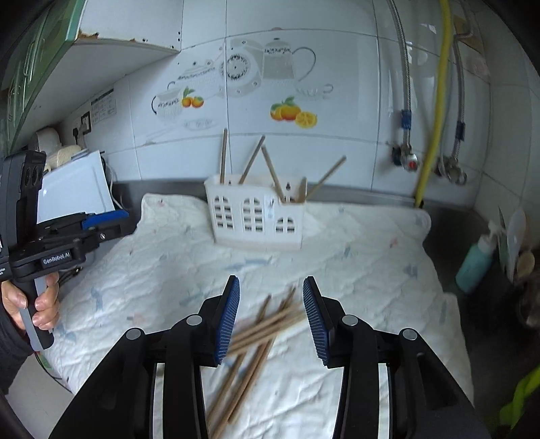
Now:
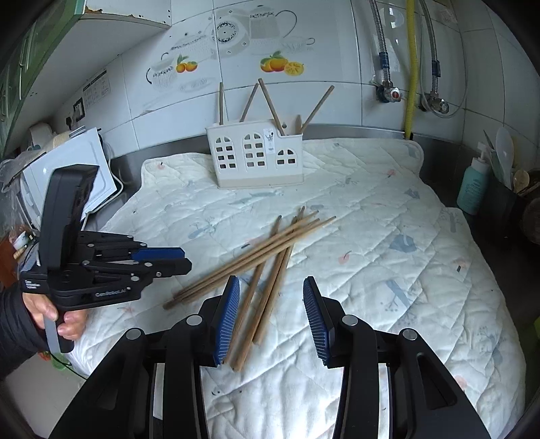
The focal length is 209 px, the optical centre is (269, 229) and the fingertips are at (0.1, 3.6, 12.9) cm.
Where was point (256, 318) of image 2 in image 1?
[233, 402]
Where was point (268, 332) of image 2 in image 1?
[241, 415]
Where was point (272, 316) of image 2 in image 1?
[247, 403]
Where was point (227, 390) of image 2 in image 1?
out of view
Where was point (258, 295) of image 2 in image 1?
[238, 380]
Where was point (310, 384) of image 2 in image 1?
out of view
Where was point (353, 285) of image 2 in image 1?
[324, 384]
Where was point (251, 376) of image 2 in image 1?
out of view
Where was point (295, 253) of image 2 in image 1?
[277, 343]
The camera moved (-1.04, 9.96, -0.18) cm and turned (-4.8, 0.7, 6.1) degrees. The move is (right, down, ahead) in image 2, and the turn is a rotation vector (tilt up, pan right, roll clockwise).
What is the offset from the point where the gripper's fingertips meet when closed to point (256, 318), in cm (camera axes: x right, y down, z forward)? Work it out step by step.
In image 1: (233, 402)
Lens distortion: too large to triangulate
Estimated depth ≈ 19.2 cm
Right of the camera ≈ -1.3 cm
Down from the camera ≈ 8.7 cm
Offset = (right, down, depth) - fingertips = (-1.3, 8.7, 19.2) - (0.1, 3.6, 12.9) = (-1.4, 5.1, 6.3) cm
Would closing now pinch that exact spot? no
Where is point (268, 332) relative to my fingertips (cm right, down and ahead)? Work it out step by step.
In image 1: (241, 415)
Lens distortion: too large to triangulate
Estimated depth ≈ 18.2 cm
Right of the camera ≈ -0.1 cm
Down from the camera ≈ 9.8 cm
Offset = (right, down, depth) - fingertips = (-0.1, 9.8, 18.2) - (0.1, 3.6, 12.9) = (-0.2, 6.2, 5.3) cm
Would closing now pinch that exact spot? no
